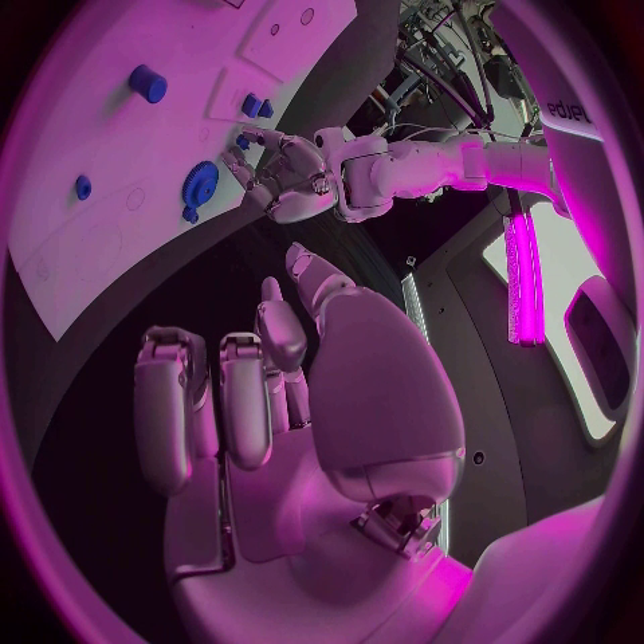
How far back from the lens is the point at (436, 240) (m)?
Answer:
It's roughly 2.40 meters from the lens.
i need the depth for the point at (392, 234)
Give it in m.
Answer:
Depth: 2.54 meters.
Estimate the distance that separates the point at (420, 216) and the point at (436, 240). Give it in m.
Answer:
0.44 meters
